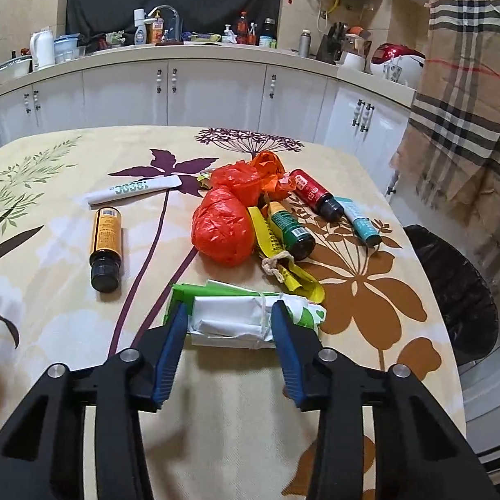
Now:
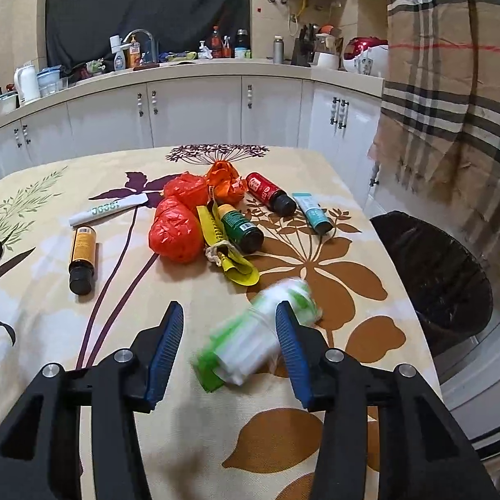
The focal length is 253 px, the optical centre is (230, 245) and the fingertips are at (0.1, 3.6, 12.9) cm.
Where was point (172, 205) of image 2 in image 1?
[225, 198]
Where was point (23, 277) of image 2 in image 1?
[29, 262]
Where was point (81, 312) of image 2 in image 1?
[104, 315]
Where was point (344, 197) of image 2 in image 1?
[384, 208]
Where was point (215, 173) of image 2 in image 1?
[263, 165]
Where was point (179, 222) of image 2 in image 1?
[233, 219]
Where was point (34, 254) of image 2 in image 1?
[43, 234]
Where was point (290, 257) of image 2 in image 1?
[340, 268]
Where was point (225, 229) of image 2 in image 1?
[279, 233]
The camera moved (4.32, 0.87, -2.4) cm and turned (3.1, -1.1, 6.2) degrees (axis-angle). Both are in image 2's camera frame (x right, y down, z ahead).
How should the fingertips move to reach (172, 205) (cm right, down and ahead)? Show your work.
Match in image 1: (225, 198)
Lens distortion: small
Without the rotation = (225, 198) rotated by (-3.1, 1.1, -6.2) degrees = (226, 213)
Disparity in x = 226 - 172 = 54 px
Pixels from centre = 226 - 230 = -4 px
Depth = (focal length · move right - pixels from centre · move ahead) / disparity = (253 · 4.32 - (-4) · (-2.4)) / 54 = (1092.96 - 9.6) / 54 = 1083.36 / 54 = 20.1 cm
Right of the camera = (x - centre x) · depth / focal length = (172 - 230) · 20.1 / 253 = -4.6 cm
Down from the camera = (y - centre y) · depth / focal length = (205 - 245) · 20.1 / 253 = -3.2 cm
Offset = (right, down, depth) - fingertips = (-4.6, -3.2, 20.1) - (0.1, 3.6, 12.9) = (-4.7, -6.8, 7.2) cm
Would the fingertips close on that exact spot? no
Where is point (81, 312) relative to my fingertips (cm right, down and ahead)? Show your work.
Match in image 1: (104, 315)
Lens distortion: too large to triangulate
Depth by eye ≈ 16.6 cm
Right of the camera ≈ -11.6 cm
Down from the camera ≈ 5.2 cm
Offset = (right, down, depth) - fingertips = (-11.6, 5.2, 16.6) - (0.1, 3.6, 12.9) = (-11.7, 1.6, 3.7) cm
Would the fingertips close on that exact spot? no
